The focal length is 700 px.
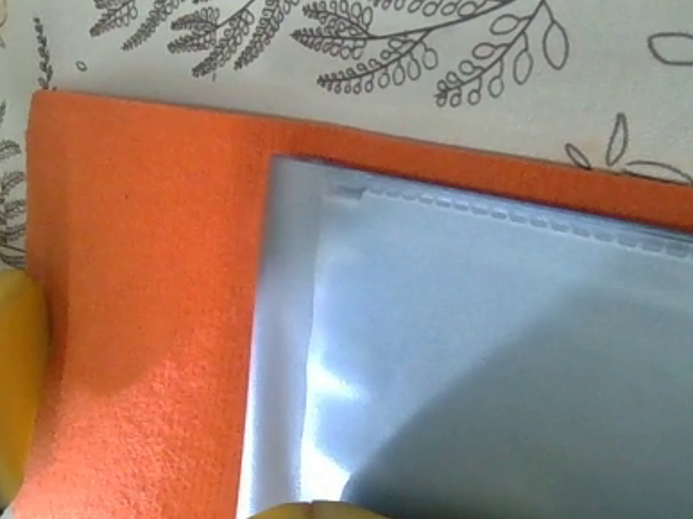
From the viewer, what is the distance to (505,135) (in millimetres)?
81

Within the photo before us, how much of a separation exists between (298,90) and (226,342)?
3.9 cm

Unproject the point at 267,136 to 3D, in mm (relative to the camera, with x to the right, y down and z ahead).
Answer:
(-11, -17, 98)

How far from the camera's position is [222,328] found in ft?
0.346

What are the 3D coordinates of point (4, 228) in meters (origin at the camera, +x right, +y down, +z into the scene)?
(-0.077, -0.007, 0.152)

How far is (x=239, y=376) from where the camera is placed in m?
0.104

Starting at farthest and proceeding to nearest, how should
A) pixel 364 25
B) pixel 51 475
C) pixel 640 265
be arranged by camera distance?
pixel 51 475 → pixel 364 25 → pixel 640 265

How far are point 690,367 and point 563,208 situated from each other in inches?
0.79

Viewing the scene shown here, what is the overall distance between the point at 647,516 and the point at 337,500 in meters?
0.040

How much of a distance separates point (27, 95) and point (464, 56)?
9.9 cm

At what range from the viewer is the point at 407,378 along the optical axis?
0.086 m

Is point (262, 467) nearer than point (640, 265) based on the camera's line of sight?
No

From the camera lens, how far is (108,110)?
11.8 centimetres

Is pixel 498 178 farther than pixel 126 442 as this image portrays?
No

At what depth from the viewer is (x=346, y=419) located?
0.303 ft

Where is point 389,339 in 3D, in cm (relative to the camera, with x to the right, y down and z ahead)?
(0.5, 1.0, 8.7)

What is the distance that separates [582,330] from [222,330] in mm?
54

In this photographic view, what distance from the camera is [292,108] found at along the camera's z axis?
9.9 centimetres

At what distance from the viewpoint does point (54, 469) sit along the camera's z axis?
0.458ft

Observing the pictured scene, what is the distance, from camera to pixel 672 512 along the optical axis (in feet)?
0.229

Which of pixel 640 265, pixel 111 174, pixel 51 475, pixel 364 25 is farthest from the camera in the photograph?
pixel 51 475

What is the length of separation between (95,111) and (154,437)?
58 millimetres
